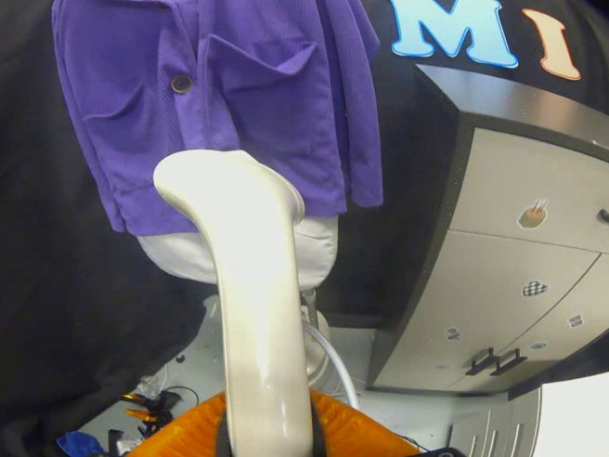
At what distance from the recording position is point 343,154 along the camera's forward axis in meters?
0.325

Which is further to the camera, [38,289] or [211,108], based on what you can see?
[38,289]

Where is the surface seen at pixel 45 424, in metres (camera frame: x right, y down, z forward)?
(-1.085, 0.922, 0.647)

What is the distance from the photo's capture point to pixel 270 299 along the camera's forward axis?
4.61 inches

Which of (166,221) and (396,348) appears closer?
(166,221)

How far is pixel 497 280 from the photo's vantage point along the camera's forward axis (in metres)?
0.364

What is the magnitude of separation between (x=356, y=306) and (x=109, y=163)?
1.016 meters

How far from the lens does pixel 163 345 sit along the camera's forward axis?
3.811ft

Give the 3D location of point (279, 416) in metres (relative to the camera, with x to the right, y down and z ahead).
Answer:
(-0.007, 0.076, 0.089)

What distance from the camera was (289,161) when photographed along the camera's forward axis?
12.33 inches

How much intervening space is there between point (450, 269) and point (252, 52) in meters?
0.376

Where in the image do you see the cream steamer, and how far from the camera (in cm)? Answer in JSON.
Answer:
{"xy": [252, 290], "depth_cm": 11.8}

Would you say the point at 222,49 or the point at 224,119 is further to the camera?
the point at 224,119

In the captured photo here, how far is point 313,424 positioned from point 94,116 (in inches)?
16.21

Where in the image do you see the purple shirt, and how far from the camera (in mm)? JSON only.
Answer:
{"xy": [214, 76], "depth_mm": 247}

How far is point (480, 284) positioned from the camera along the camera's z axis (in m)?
0.382

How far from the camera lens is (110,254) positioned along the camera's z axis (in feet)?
2.975

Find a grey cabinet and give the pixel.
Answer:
[539, 262]

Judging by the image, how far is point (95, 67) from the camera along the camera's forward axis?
0.248m

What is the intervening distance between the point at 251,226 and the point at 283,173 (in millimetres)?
203
